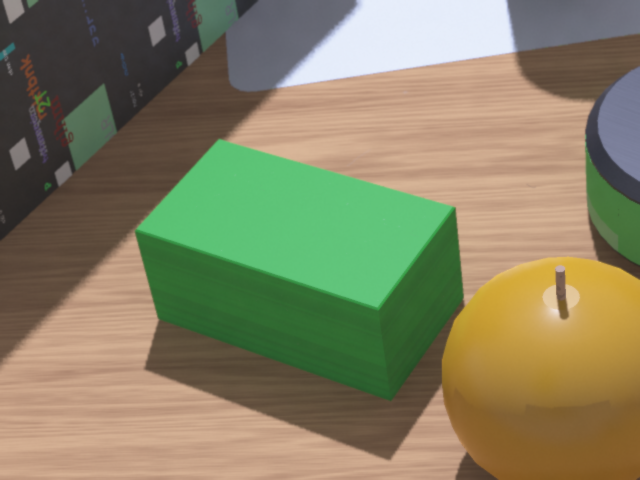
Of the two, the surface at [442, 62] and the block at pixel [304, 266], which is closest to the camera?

block at pixel [304, 266]

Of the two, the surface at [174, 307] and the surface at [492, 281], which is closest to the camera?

surface at [492, 281]

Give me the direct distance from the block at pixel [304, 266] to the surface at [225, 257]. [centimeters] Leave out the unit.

2.5

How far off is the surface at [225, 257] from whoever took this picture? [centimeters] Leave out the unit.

49.6

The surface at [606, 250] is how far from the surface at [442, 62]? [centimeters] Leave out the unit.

11.9

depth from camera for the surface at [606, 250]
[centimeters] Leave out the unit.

53.5

